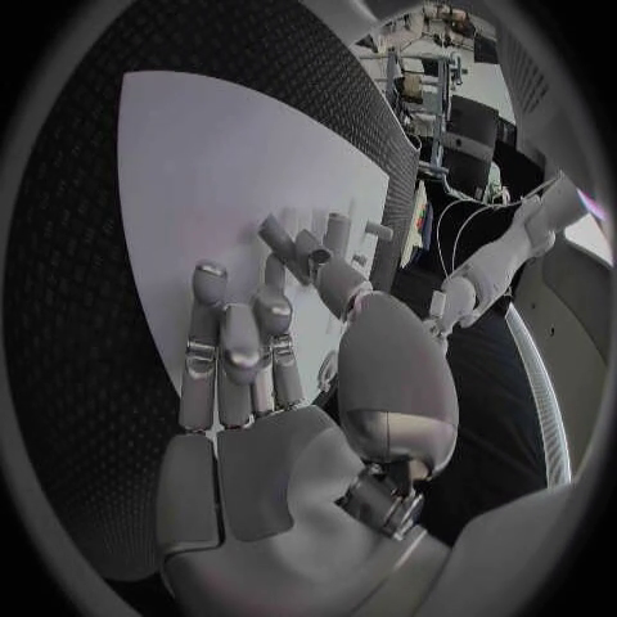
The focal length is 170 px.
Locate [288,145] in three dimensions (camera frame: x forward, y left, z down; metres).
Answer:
(0.112, 0.012, -0.101)

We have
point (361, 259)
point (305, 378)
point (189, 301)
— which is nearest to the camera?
point (189, 301)

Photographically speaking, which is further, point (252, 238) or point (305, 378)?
point (305, 378)

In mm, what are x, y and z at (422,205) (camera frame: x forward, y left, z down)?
(1182, -1025, -709)

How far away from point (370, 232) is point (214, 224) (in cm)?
22.9

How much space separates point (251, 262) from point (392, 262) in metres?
0.562

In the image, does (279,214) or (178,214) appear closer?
(178,214)

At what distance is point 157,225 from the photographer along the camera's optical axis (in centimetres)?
6.9

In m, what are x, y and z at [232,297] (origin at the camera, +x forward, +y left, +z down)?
(0.124, 0.054, -0.006)

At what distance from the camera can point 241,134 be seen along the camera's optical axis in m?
0.083

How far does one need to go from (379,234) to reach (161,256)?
0.264m

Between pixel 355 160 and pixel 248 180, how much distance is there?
0.504ft

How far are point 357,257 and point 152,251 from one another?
244mm

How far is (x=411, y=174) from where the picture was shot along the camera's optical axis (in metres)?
0.436

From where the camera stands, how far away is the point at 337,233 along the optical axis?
6.18 inches

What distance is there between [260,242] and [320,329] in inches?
6.40

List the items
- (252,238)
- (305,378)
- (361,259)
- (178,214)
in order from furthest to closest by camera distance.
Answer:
(305,378) > (361,259) > (252,238) > (178,214)

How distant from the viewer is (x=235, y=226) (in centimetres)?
10.7

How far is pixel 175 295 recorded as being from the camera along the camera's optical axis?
0.089 metres

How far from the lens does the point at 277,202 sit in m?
0.125

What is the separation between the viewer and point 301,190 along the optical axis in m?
0.138

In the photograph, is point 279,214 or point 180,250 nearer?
point 180,250

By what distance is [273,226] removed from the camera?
4.42 inches
